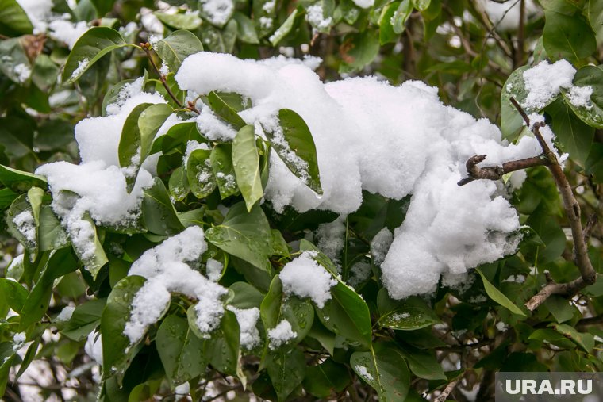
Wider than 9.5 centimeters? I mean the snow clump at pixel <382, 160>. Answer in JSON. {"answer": true}
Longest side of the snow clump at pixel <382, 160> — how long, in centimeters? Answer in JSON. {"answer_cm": 29.5}
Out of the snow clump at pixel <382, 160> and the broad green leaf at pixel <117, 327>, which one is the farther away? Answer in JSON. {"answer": "snow clump"}
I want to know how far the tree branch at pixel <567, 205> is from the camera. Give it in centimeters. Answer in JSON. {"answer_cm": 76.0}
